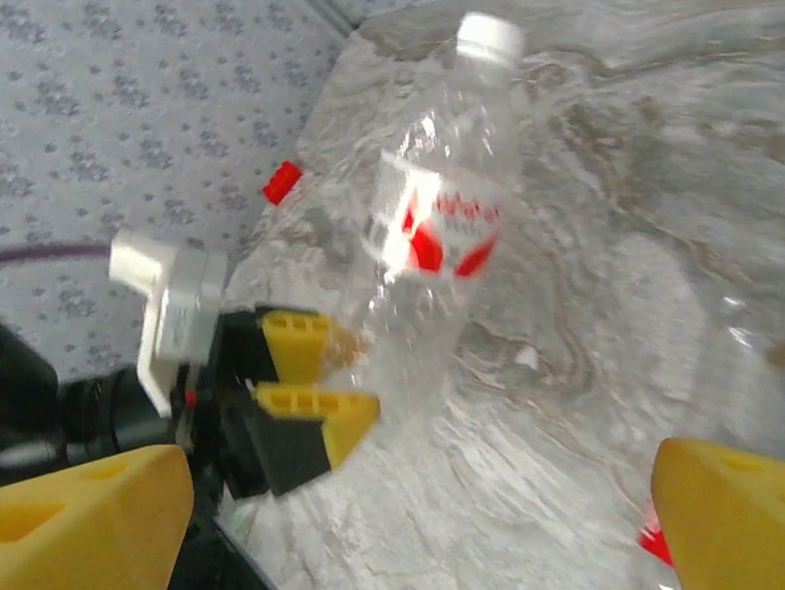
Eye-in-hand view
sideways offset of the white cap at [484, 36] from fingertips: Right: 3 cm
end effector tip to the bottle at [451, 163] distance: 17 cm
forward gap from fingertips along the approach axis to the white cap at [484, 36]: 19 cm
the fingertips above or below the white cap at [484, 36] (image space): Below
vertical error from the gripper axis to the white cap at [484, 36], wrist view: Up: 7 cm
